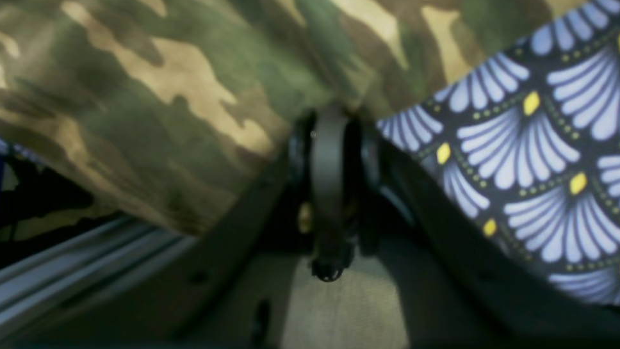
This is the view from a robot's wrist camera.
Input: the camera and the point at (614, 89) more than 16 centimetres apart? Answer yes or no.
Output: No
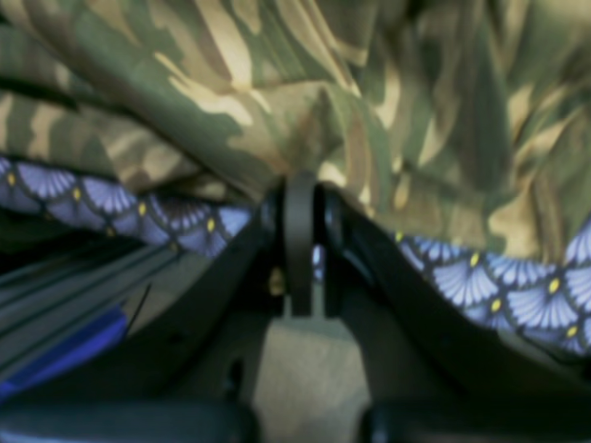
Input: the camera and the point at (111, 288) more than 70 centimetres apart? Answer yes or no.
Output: No
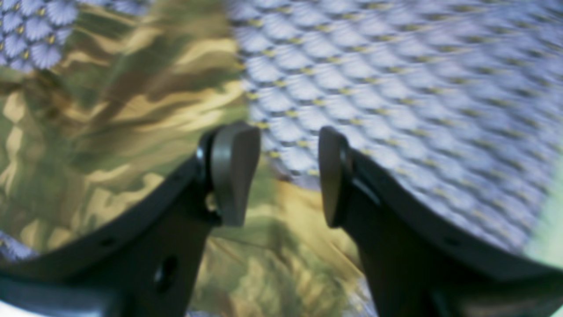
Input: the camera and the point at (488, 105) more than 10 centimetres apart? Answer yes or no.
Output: Yes
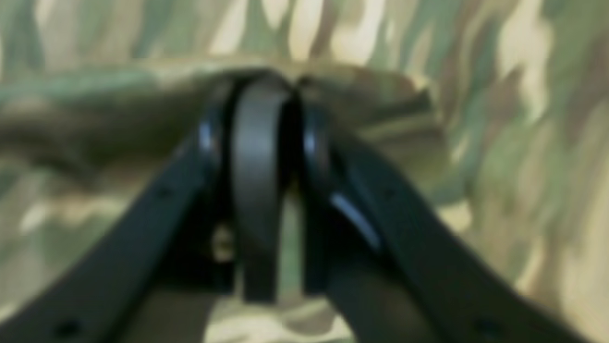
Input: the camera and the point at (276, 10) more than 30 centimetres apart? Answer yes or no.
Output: No
